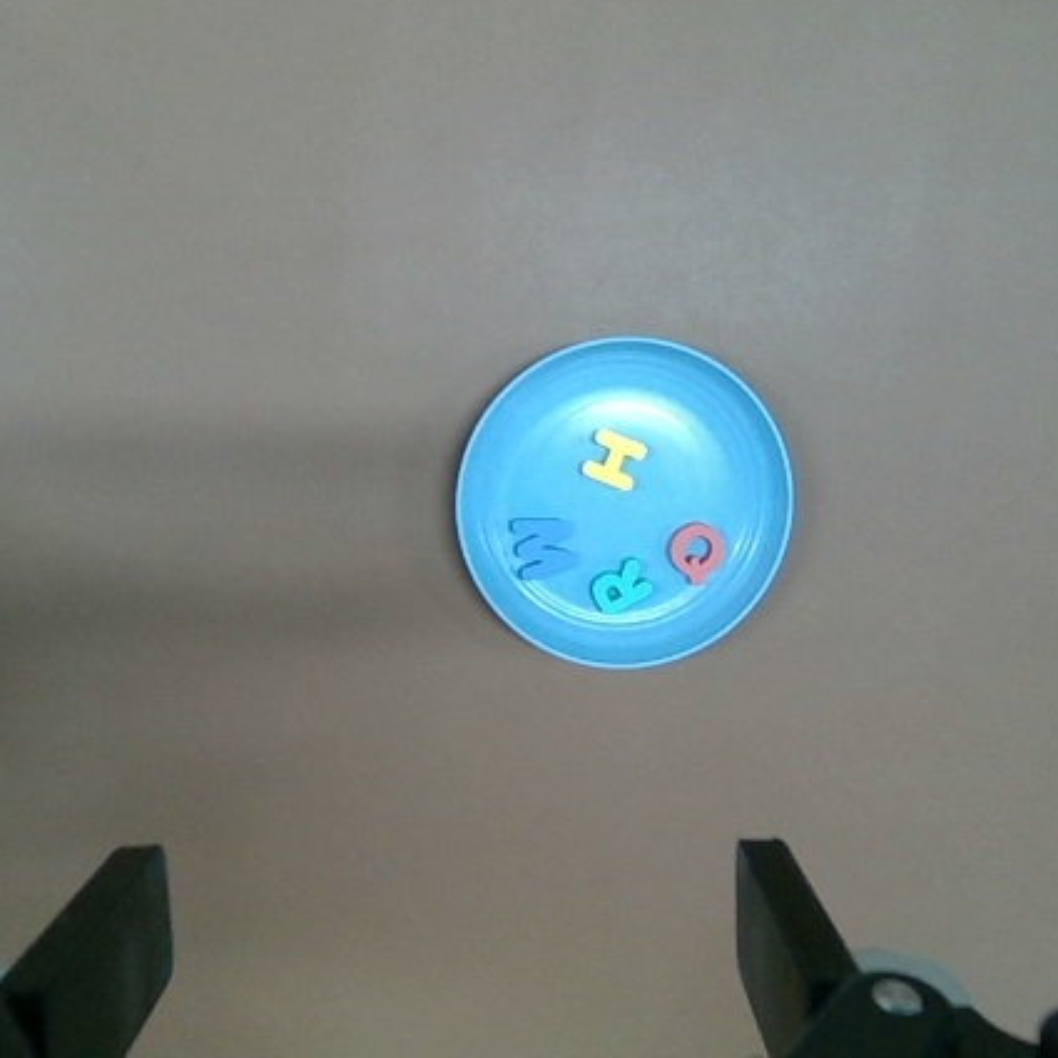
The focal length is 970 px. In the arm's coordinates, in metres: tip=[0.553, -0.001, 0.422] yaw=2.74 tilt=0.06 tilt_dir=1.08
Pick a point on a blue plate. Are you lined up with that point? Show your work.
Blue plate: pixel (626, 489)
Spot straight below the gripper: (496, 485)
Offset right in the picture ≈ 0.078 m
Offset up in the picture ≈ -0.003 m
Picture right, in the arm's axes = (cos(yaw), sin(yaw)) = (cos(2.74), sin(2.74)) = (-0.920, 0.391)
Picture up, in the arm's axes = (-sin(yaw), cos(yaw)) = (-0.391, -0.920)
Move = offset right × picture right + offset up × picture up = 0.078 × (-0.920, 0.391) + (-0.003) × (-0.391, -0.920) = (-0.071, 0.033) m
Goal = tip + move = (0.553, -0.001) + (-0.071, 0.033) = (0.482, 0.032) m
Length of the move = √((-0.071)² + 0.033²) = 0.078 m
Lined up (within 0.02 m)? 0.078 ≥ 0.02, so no
